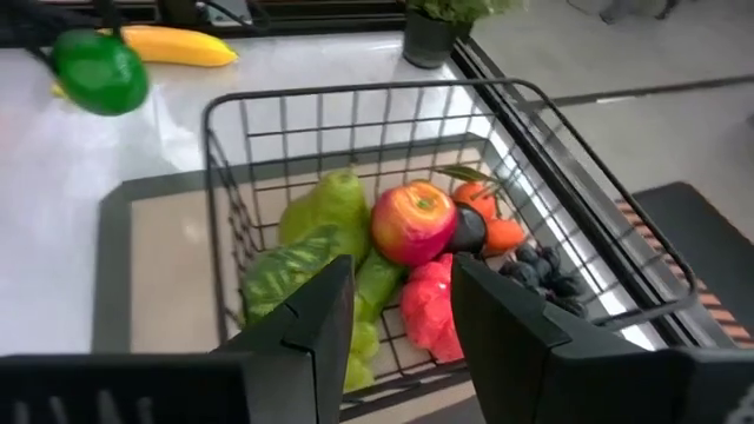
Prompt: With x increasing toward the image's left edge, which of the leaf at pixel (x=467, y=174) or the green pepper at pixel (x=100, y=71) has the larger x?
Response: the green pepper

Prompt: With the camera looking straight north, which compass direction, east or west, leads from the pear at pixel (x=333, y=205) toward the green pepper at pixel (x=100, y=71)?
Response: west

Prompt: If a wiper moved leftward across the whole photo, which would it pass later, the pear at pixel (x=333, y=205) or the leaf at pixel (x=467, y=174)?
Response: the pear

